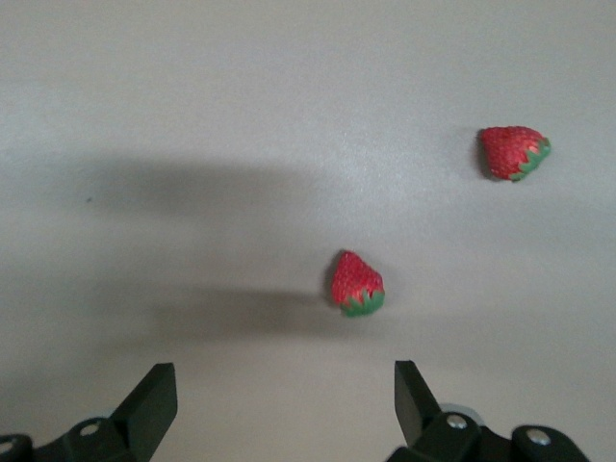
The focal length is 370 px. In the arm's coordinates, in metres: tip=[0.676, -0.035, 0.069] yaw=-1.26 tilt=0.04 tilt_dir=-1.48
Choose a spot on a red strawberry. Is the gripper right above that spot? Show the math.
Red strawberry: at (516, 149)
Going straight down, the gripper lands at: (287, 313)
Gap right in the image ≈ 0.127 m
Gap up in the image ≈ 0.099 m
Image right, in the arm's axes = (cos(yaw), sin(yaw)) = (cos(-1.26), sin(-1.26)) = (0.306, -0.952)
Image up, in the arm's axes = (-sin(yaw), cos(yaw)) = (0.952, 0.306)
Move = gap right × image right + gap up × image up = 0.127 × (0.306, -0.952) + 0.099 × (0.952, 0.306) = (0.133, -0.091) m
Goal = tip + move = (0.676, -0.035) + (0.133, -0.091) = (0.809, -0.126) m
Distance to move = √(0.133² + (-0.091)²) = 0.161 m
Lined up (within 0.02 m)? 0.161 ≥ 0.02, so no
